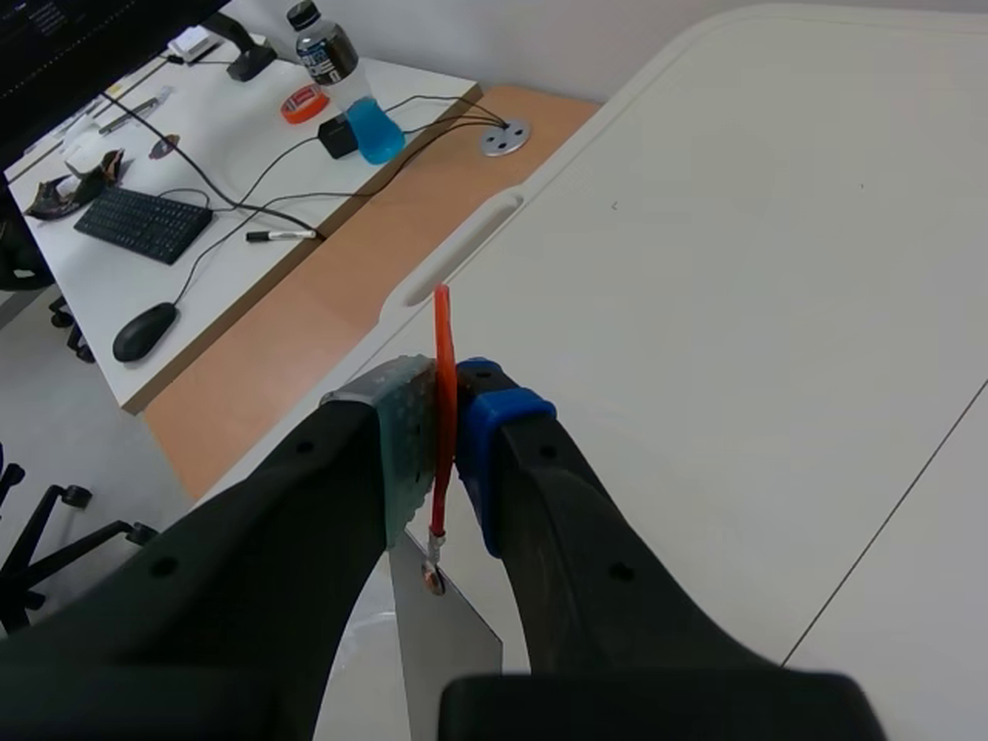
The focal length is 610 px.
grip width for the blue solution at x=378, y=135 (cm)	5.8
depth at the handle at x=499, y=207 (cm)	40.6
